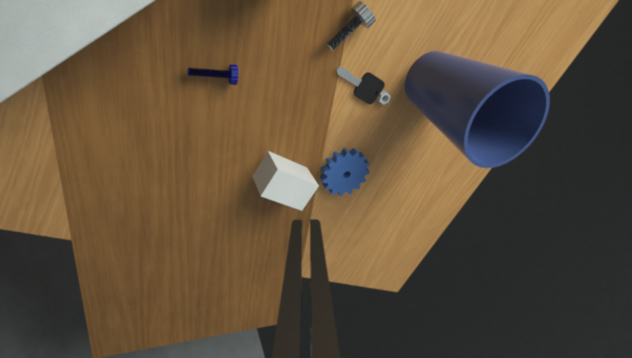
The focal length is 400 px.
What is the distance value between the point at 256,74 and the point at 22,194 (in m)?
0.192

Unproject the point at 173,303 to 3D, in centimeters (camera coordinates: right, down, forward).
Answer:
(-14.2, 12.4, 39.9)

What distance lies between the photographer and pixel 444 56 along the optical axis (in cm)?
33.1

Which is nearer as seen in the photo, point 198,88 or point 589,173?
point 198,88

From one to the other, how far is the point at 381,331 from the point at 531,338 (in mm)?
1253

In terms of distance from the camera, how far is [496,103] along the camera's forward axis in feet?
1.083

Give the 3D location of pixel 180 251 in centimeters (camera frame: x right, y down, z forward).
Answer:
(-12.5, 6.7, 36.9)

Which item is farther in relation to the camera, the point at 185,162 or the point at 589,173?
the point at 589,173

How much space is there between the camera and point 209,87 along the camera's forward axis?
11.77 inches

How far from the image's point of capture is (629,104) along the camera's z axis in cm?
157.6

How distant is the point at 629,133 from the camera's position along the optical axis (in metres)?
1.682

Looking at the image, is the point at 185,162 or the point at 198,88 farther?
the point at 185,162

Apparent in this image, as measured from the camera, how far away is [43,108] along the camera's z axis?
0.880 ft

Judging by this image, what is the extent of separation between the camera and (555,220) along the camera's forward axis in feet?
6.038

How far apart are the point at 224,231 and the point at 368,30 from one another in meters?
0.217

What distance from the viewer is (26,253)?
69.8cm

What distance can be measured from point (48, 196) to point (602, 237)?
8.152 feet
